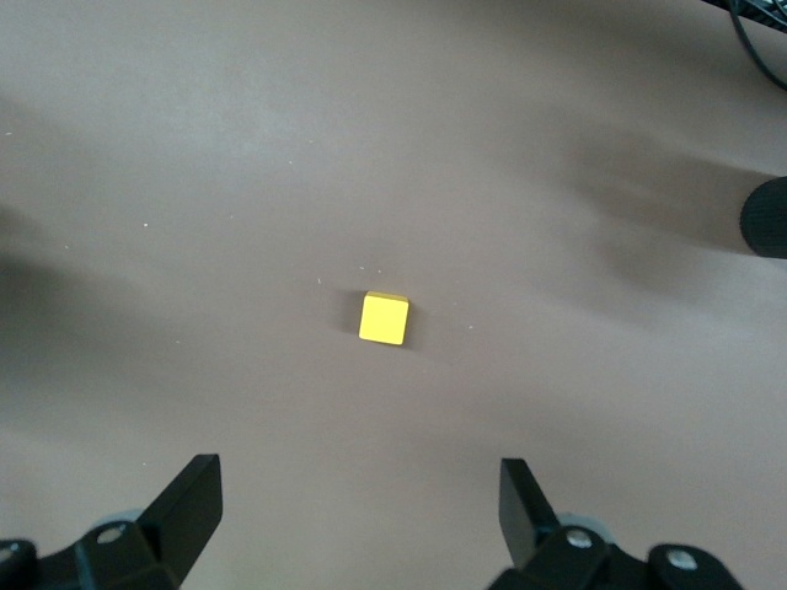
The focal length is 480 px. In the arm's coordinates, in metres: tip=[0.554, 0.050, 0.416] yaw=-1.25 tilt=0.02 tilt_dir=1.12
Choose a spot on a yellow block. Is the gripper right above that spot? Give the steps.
Yellow block: pixel (384, 318)
Spot straight below the gripper: (389, 316)
Error right in the image ≈ -0.006 m
Error up in the image ≈ -0.002 m
Image right, in the arm's axes = (cos(yaw), sin(yaw)) = (cos(-1.25), sin(-1.25)) = (0.315, -0.949)
Image up, in the arm's axes = (-sin(yaw), cos(yaw)) = (0.949, 0.315)
Move = error right × image right + error up × image up = -0.006 × (0.315, -0.949) + (-0.002) × (0.949, 0.315) = (-0.004, 0.005) m
Goal = tip + move = (0.554, 0.050) + (-0.004, 0.005) = (0.550, 0.055) m
Length of the move = √((-0.004)² + 0.005²) = 0.006 m
Lined up (within 0.02 m)? 0.006 < 0.02, so yes
